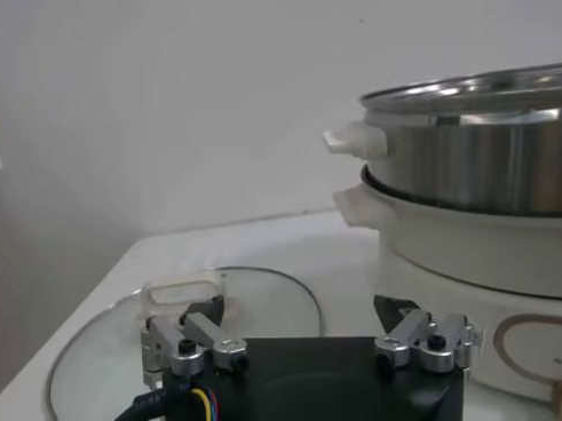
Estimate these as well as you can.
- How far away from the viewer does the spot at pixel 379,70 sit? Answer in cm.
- 65.0 centimeters
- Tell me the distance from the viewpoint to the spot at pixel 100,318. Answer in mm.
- 465 millimeters
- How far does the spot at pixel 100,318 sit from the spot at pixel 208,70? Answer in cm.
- 43.0 centimeters
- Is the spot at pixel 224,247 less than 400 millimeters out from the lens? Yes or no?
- No
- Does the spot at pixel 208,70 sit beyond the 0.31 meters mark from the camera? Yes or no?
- Yes
